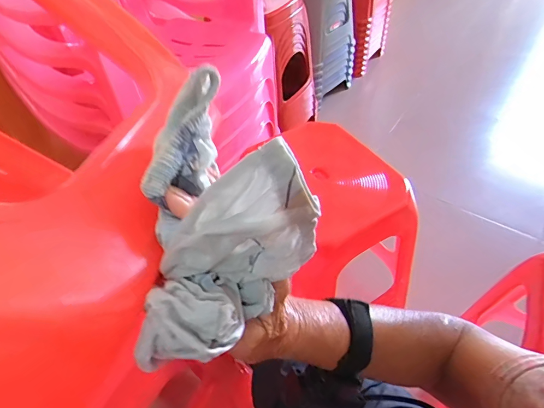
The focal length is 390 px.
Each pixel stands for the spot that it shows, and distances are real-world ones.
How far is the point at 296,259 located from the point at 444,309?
4.400 ft

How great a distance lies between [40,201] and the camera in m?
0.181

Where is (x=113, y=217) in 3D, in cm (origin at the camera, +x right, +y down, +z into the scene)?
(-8.1, 0.7, 19.8)

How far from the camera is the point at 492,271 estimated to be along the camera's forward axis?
1.264 m

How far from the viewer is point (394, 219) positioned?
734mm

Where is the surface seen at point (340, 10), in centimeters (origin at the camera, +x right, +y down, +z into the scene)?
(26.7, -75.8, 151.5)

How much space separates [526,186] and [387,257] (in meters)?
0.833

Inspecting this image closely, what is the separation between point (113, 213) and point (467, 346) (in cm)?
30.6

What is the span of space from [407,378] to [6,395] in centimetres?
30.0

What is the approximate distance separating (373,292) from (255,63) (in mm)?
864

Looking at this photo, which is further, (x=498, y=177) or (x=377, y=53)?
(x=377, y=53)

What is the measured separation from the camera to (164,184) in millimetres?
206

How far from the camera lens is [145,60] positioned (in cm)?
36.7

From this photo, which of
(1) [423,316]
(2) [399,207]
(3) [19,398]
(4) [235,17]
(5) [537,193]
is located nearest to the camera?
(3) [19,398]

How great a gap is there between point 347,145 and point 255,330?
66.3 centimetres

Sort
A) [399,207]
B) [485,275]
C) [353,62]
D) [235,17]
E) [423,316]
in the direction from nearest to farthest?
[423,316] < [399,207] < [235,17] < [485,275] < [353,62]

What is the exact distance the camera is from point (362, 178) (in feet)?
2.557

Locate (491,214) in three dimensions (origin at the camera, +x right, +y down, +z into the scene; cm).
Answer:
(90.4, 4.2, 158.5)

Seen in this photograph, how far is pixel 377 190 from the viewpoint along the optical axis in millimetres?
751

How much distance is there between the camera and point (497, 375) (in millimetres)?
286

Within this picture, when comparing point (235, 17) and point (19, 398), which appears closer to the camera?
point (19, 398)

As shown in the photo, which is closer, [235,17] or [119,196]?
[119,196]

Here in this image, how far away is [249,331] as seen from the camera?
234 mm
